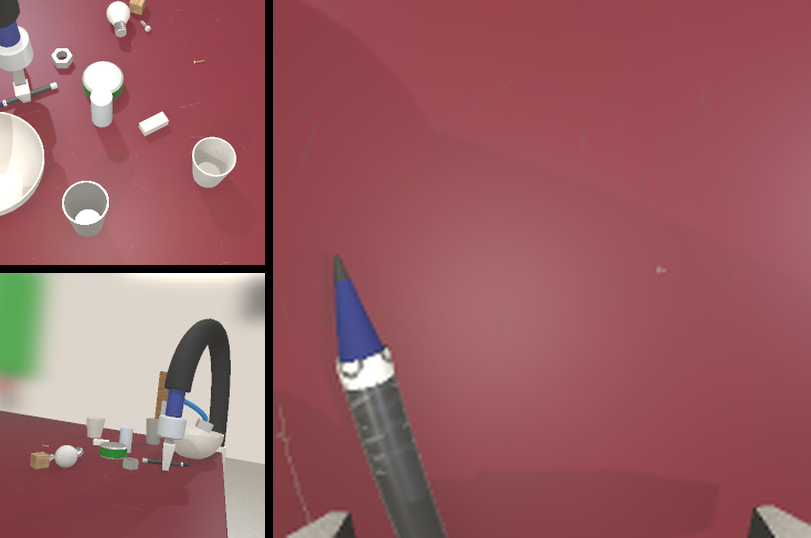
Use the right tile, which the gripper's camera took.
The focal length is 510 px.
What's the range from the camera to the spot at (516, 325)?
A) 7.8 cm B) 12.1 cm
B)
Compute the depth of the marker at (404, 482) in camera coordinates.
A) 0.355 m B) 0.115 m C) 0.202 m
B)
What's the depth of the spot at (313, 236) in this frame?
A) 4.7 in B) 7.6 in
A)
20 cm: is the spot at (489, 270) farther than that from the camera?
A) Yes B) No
B)
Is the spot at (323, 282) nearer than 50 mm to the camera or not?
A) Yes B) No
B)
